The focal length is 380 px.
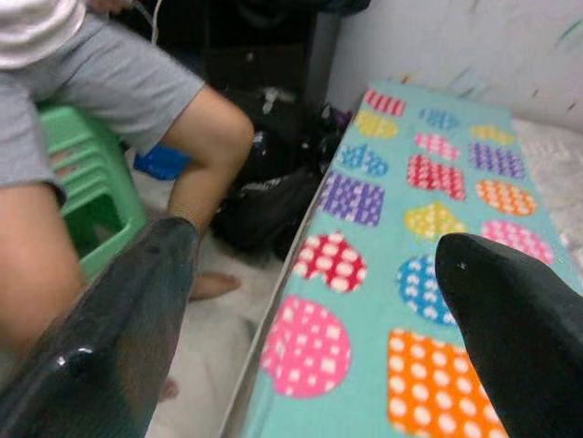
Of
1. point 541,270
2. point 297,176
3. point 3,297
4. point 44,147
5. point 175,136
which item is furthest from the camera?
point 297,176

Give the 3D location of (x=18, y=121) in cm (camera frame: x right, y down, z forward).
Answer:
(-36.0, -12.9, 50.1)

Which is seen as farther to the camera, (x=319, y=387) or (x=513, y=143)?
(x=513, y=143)

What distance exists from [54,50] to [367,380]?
64.4cm

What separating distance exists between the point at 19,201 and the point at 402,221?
582mm

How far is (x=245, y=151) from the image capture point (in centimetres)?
78.4

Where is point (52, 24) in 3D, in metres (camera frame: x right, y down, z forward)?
(-0.352, -0.287, 0.561)

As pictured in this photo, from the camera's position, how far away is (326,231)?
644mm

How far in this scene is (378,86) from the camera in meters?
1.199

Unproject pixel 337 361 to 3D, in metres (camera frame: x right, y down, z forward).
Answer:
(0.056, 0.173, 0.458)

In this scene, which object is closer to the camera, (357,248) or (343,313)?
(343,313)

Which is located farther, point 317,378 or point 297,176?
point 297,176

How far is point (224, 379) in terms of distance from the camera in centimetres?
84.8

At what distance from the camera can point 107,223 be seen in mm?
875

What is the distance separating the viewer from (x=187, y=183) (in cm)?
80.3

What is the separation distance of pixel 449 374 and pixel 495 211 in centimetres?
42.2

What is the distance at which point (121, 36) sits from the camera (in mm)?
657

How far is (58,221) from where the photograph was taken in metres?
0.491

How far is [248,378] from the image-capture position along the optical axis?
46.3 cm

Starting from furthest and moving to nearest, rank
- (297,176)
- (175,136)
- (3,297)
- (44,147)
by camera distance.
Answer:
1. (297,176)
2. (175,136)
3. (44,147)
4. (3,297)

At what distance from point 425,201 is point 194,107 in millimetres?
484

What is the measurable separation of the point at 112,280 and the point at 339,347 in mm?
443

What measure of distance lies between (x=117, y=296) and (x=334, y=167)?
759mm
